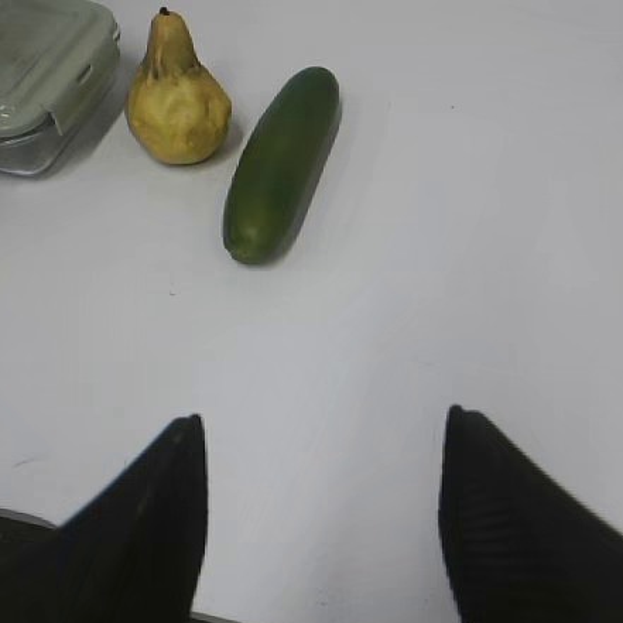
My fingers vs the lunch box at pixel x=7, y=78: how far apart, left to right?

Left: 7.5 inches.

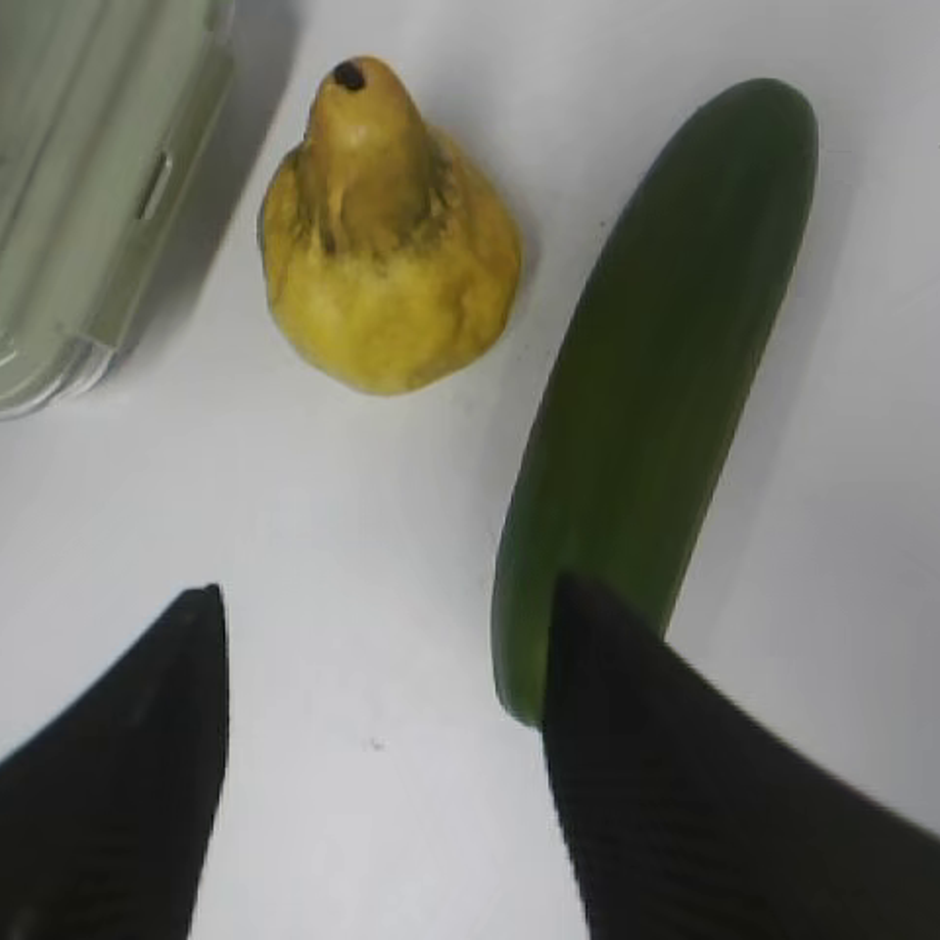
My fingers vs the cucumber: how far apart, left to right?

Right: 2.8 inches.

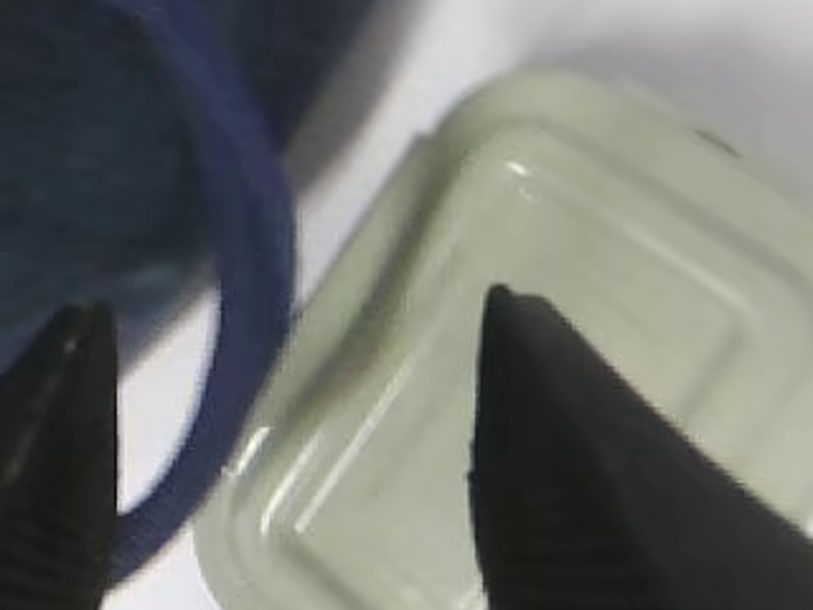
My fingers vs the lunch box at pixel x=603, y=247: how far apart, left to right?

Right: 2.7 inches.

